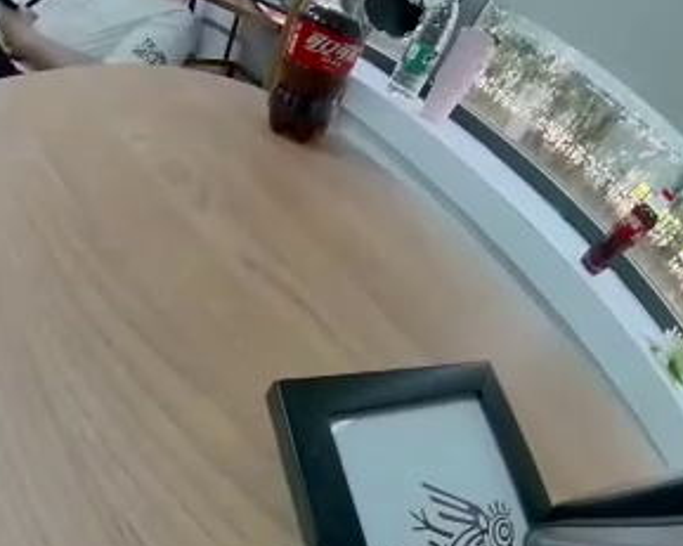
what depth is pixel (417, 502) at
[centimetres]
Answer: 11.3 centimetres
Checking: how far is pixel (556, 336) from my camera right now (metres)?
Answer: 0.294 metres
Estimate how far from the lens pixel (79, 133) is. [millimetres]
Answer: 246 millimetres
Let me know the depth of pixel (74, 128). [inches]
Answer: 9.8 inches
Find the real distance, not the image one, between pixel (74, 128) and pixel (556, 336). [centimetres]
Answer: 43.8 centimetres
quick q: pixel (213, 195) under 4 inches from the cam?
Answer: No
